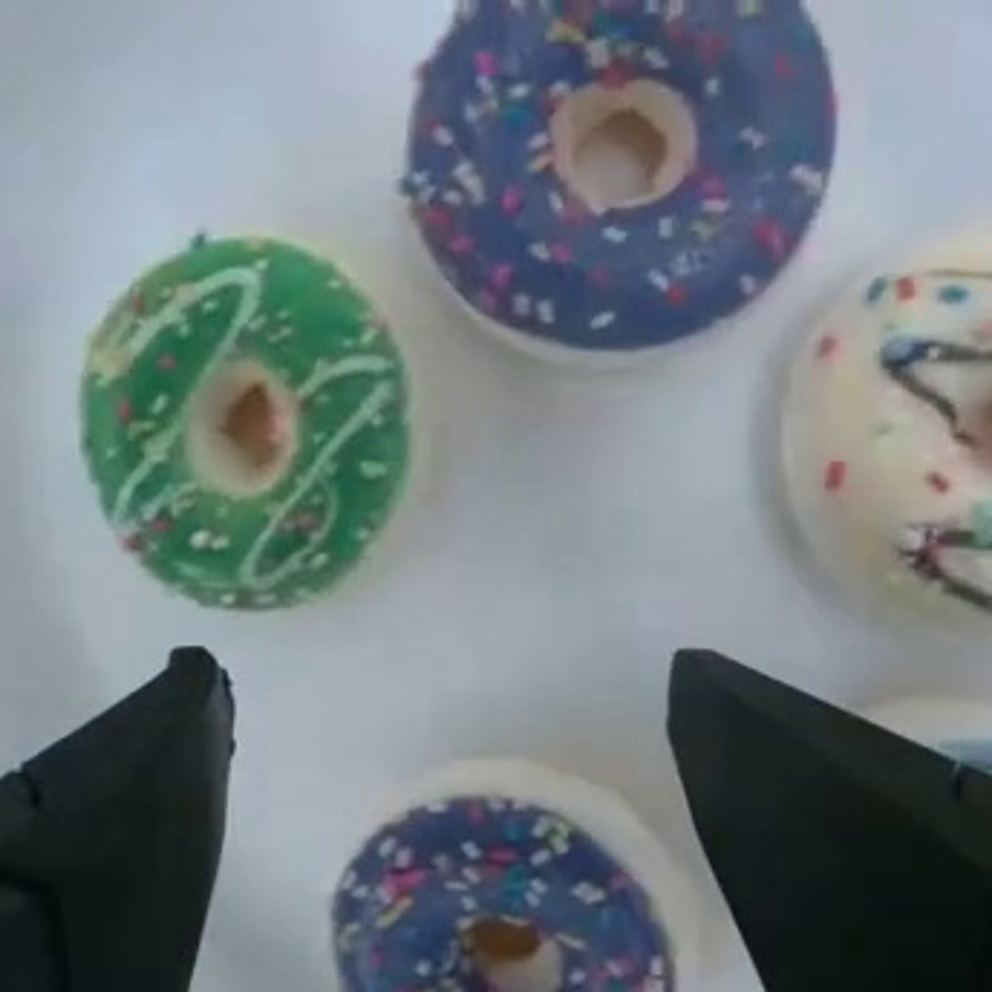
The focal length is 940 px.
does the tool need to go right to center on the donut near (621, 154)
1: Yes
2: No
1
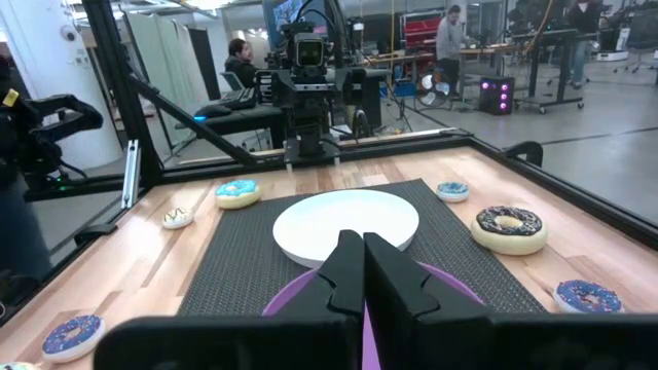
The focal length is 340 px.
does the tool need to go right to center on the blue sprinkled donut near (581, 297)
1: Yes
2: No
1
